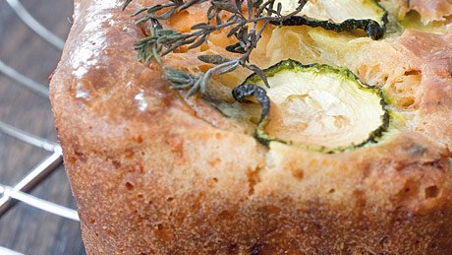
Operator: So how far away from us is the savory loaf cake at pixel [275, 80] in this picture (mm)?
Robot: That's 352 mm.
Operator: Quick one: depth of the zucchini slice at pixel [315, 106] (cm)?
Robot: The zucchini slice at pixel [315, 106] sits about 34.4 cm away.
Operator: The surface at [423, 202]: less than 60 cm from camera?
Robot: yep
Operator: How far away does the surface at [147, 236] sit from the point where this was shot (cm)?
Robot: 33.9 cm or so.
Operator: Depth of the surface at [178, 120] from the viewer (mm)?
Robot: Estimated at 336 mm.
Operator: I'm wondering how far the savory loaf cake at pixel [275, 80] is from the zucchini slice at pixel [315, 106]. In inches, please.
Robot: The distance is about 0.6 in.
